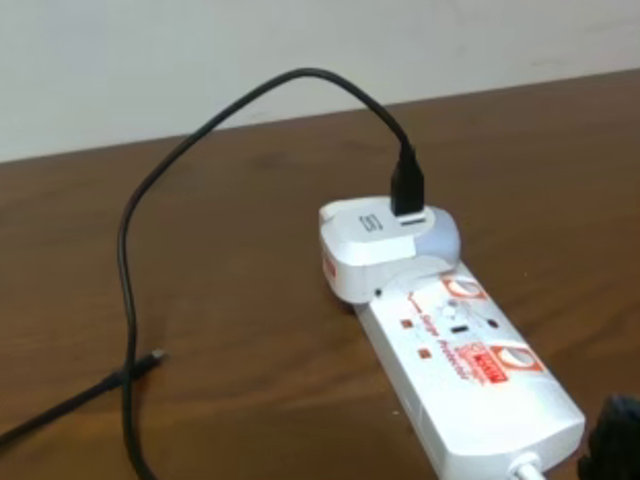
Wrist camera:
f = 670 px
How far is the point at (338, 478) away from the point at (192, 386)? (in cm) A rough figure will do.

It comes to 9 cm.

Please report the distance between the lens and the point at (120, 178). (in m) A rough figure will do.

About 0.53 m from the camera.

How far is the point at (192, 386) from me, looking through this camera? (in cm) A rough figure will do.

Depth: 33 cm.

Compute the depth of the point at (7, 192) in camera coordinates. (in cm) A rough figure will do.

52 cm from the camera.

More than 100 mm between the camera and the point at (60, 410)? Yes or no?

yes

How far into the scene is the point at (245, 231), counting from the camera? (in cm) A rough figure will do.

I'd say 45 cm.

